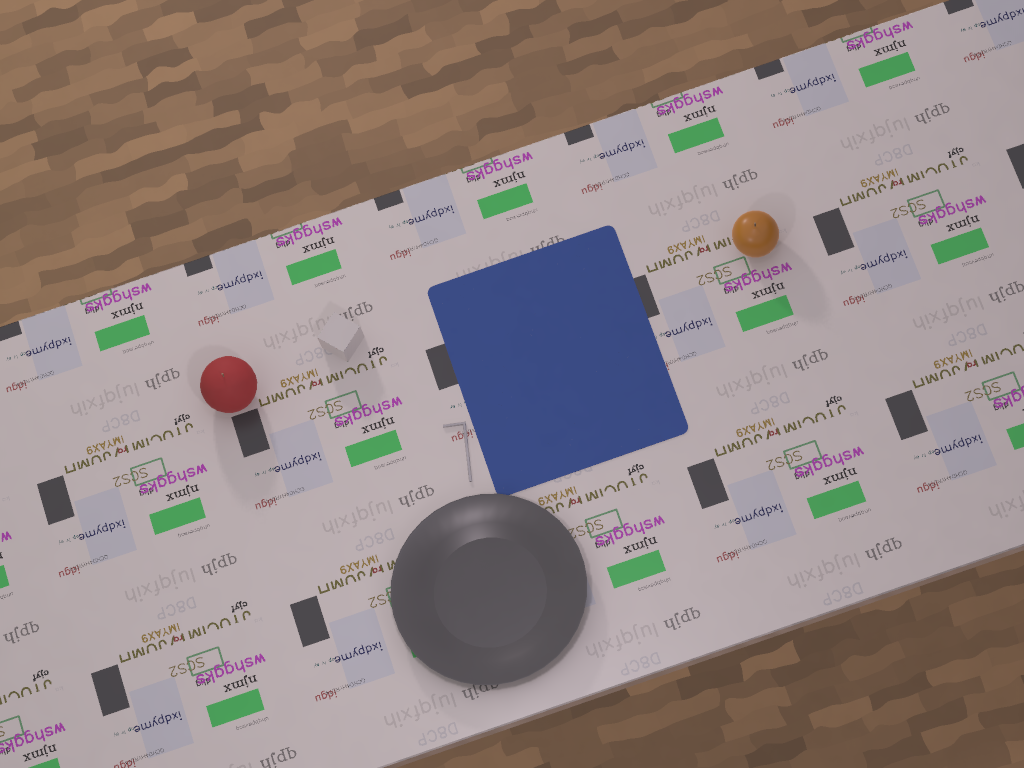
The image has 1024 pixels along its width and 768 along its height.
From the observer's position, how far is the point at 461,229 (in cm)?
419.3

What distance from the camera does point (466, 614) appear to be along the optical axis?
157.77 inches

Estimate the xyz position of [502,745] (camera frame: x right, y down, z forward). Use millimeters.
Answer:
(-15, 588, 4846)

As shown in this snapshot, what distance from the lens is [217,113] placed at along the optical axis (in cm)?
526.5

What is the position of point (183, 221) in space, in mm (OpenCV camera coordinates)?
(-574, -284, 5204)

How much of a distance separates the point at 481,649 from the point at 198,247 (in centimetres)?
142.8

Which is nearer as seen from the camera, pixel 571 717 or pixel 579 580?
pixel 579 580

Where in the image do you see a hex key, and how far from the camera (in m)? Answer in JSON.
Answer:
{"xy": [466, 445], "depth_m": 4.085}

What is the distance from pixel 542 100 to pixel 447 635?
58.13 inches

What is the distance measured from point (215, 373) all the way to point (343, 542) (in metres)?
0.291

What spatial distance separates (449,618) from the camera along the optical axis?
4008 mm

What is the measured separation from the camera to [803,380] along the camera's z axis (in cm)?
407.0

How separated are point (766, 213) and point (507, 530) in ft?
1.857

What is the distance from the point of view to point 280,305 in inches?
164.72

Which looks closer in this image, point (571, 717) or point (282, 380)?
point (282, 380)

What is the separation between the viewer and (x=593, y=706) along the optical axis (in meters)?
4.852

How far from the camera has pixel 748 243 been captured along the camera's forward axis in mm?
4088
